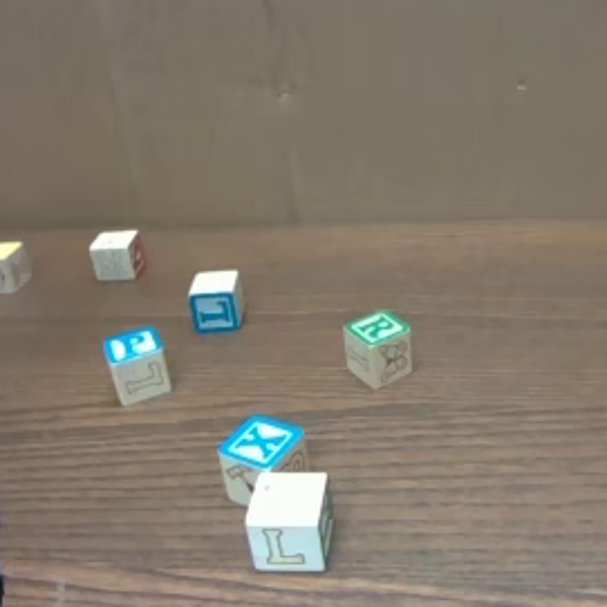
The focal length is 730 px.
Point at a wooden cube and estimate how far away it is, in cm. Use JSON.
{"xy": [290, 509], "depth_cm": 29.9}
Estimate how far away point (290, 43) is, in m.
0.57
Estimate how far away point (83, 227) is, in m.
0.68
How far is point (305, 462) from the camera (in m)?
0.35
